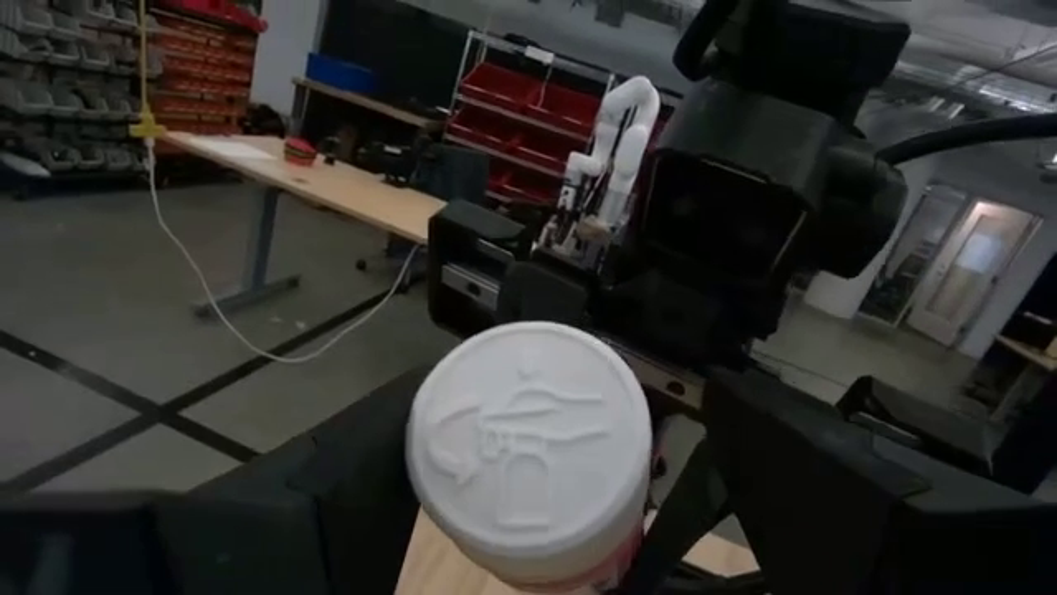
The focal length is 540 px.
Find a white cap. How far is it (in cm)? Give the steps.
Position in the image: (530, 438)
Endpoints: (408, 441), (649, 441)
Apparent span = 649 - 408 = 241 px
Actual span ≈ 3.7 cm
Distance from the camera = focal length * actual span / apparent span = 540 * 3.7 / 241 = 8.3 cm
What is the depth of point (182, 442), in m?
1.80
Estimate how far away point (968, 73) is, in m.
4.27
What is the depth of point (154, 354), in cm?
216.0
